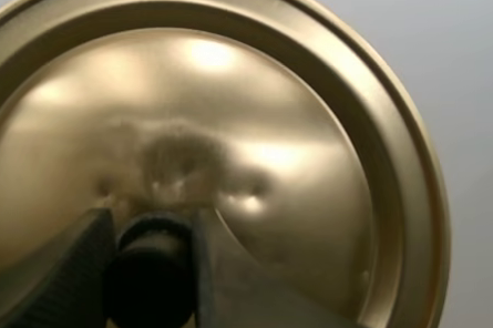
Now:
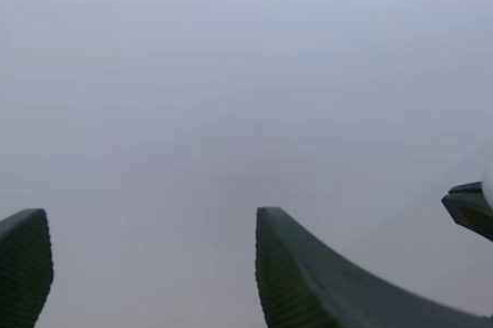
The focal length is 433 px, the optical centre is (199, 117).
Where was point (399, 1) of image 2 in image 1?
[406, 33]
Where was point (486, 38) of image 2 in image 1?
out of view
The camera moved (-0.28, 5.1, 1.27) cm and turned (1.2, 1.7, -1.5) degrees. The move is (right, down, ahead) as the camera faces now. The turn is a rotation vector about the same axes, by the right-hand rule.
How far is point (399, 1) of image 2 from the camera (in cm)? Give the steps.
Same point in image 1: (406, 33)
Lens distortion: small
With the camera's turn undone = (406, 33) rotated by (-1.2, -1.7, 1.5) degrees = (392, 49)
Parallax in y = 49 - 1 = 48 px
Pixels from centre = 49 - 117 = -68 px
Depth = (focal length · move down - pixels from centre · move ahead) / parallax = (433 · 5.1 - (-68) · 1.27) / 48 = (2208.3 - (-86.36)) / 48 = 2294.66 / 48 = 47.8 cm
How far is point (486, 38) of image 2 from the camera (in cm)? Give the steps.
Same point in image 1: out of view, so can't triangulate
Depth by eye ≈ 48.9 cm
